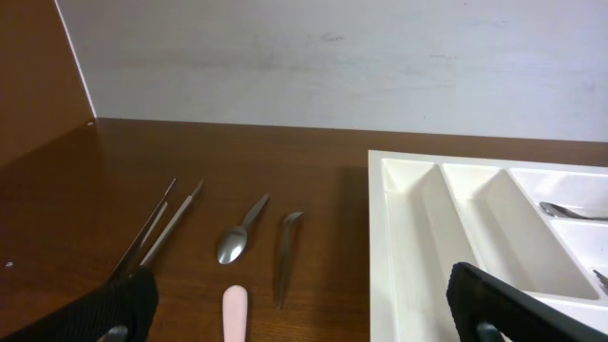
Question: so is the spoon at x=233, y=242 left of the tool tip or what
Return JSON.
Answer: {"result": true}

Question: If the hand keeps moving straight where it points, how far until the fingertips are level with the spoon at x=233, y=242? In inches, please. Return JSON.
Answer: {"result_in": 7.8}

